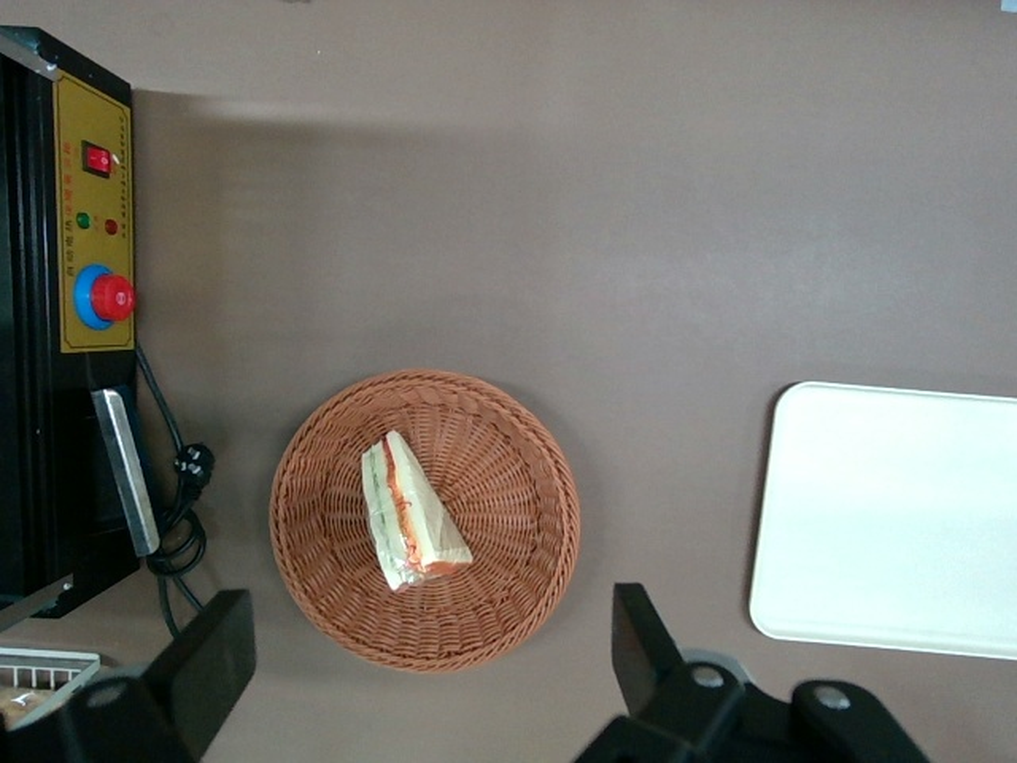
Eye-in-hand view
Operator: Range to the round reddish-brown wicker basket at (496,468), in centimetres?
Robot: 60.9
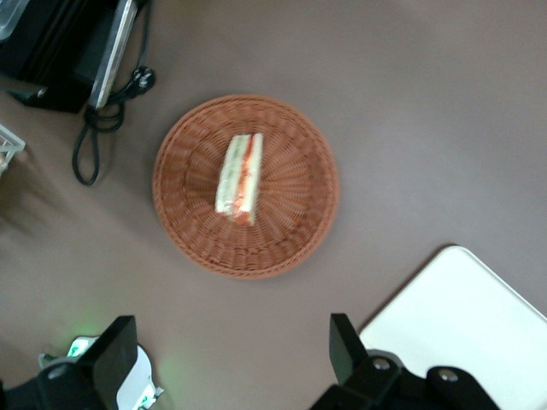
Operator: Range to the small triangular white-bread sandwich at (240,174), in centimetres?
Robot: 48.1
